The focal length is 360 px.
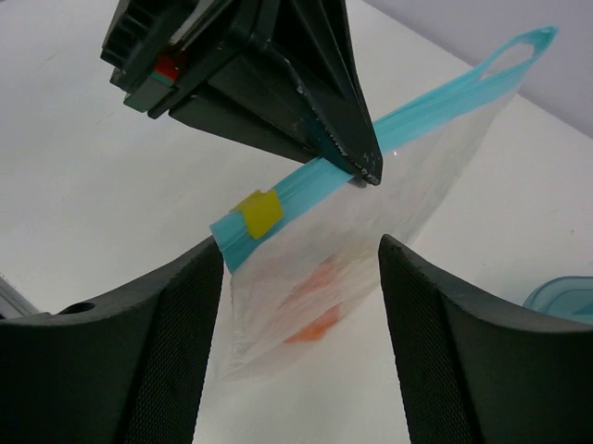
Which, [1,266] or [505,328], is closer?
[505,328]

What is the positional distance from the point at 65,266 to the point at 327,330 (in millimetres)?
268

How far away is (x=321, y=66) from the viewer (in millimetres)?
131

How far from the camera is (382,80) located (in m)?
0.60

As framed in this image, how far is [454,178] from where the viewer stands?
51.7 centimetres

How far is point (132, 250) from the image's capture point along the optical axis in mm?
374

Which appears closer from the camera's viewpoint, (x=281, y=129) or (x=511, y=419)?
(x=511, y=419)

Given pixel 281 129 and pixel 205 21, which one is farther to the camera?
pixel 281 129

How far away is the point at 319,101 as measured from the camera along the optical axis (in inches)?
5.11

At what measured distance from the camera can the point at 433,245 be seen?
0.46 m

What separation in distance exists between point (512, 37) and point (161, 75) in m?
0.65

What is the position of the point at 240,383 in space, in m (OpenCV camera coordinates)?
(-0.056, 0.147, 0.333)

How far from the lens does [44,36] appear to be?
1.623 feet

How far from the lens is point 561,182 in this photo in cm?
56.8

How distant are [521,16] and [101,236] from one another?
0.67m

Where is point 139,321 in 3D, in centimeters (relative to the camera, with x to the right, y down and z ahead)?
(-3.6, 2.2, 7.9)

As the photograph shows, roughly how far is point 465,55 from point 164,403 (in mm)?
720
